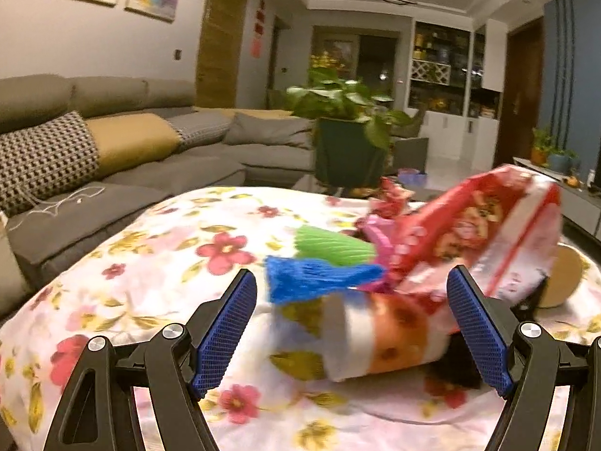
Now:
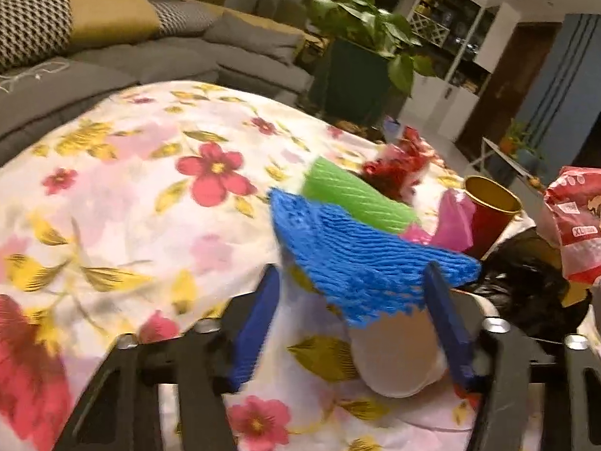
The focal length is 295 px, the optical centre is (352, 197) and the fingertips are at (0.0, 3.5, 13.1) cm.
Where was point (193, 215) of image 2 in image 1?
[209, 281]
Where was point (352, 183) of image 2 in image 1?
[331, 238]
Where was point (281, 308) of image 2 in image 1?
[268, 332]
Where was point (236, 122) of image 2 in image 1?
[242, 213]
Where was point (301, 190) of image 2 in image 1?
[294, 253]
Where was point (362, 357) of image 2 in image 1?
[325, 361]
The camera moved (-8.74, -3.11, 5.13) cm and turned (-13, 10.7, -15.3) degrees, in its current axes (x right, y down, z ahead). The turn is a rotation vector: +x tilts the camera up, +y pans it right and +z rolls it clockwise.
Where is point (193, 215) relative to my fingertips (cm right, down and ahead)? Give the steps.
In image 1: (209, 281)
Lens distortion: too large to triangulate
Estimated depth ≈ 17.8 cm
Right of the camera ≈ -10.7 cm
Down from the camera ≈ 1.2 cm
Offset = (right, down, depth) - fingertips = (-10.7, 1.2, 17.8) - (0.0, 3.5, 13.1) = (-10.7, -2.3, 4.7) cm
Would closing now pinch that exact spot? no
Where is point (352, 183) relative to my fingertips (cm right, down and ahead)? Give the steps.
In image 1: (331, 238)
Lens distortion: small
With the camera's turn undone = (331, 238) rotated by (13, -10.7, 15.3) degrees = (273, 157)
Parallax in x = 273 - 352 = -79 px
Pixels from centre = 273 - 352 = -79 px
Depth = (focal length × move right - pixels from centre × move ahead) / parallax = (295 × (-8.74) - (-79) × 5.13) / (-79) = (-2578.3 - (-405.27)) / (-79) = -2173.03 / (-79) = 27.5 cm
Right of the camera = (x - centre x) × depth / focal length = (352 - 352) × 27.5 / 295 = 0.0 cm
Down from the camera = (y - centre y) × depth / focal length = (183 - 197) × 27.5 / 295 = -1.3 cm
Offset = (right, down, depth) - fingertips = (0.0, -1.3, 27.5) - (0.0, 3.5, 13.1) = (0.0, -4.8, 14.4) cm
Would closing now pinch that exact spot? no
